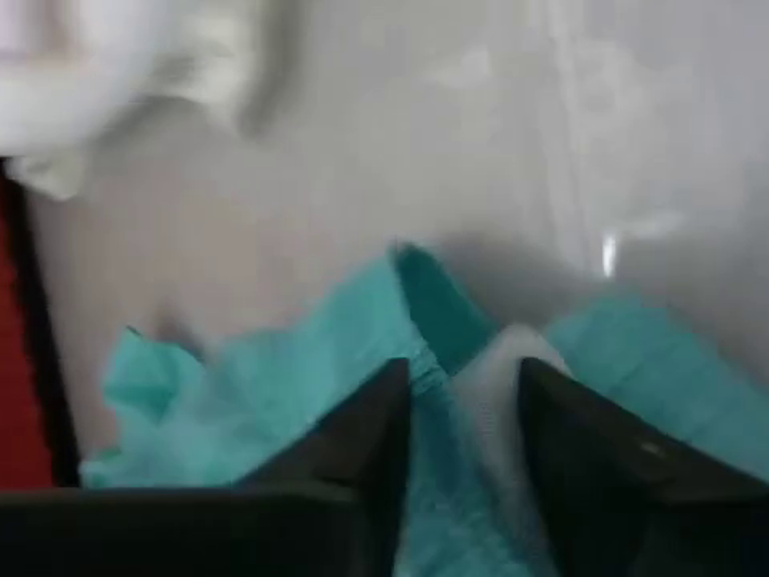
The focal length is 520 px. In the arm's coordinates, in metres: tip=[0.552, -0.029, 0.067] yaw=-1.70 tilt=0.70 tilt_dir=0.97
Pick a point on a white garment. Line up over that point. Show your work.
White garment: pixel (20, 85)
Spot straight below the gripper: (463, 384)
Error right in the image ≈ -0.246 m
Error up in the image ≈ 0.112 m
Image right, in the arm's axes = (cos(yaw), sin(yaw)) = (cos(-1.70), sin(-1.70)) = (-0.129, -0.992)
Image up, in the arm's axes = (-sin(yaw), cos(yaw)) = (0.992, -0.129)
Move = error right × image right + error up × image up = -0.246 × (-0.129, -0.992) + 0.112 × (0.992, -0.129) = (0.143, 0.230) m
Goal = tip + move = (0.552, -0.029) + (0.143, 0.230) = (0.695, 0.201) m
Distance to move = √(0.143² + 0.230²) = 0.271 m
Lined up before moving (within 0.02 m)? 0.271 ≥ 0.02, so no
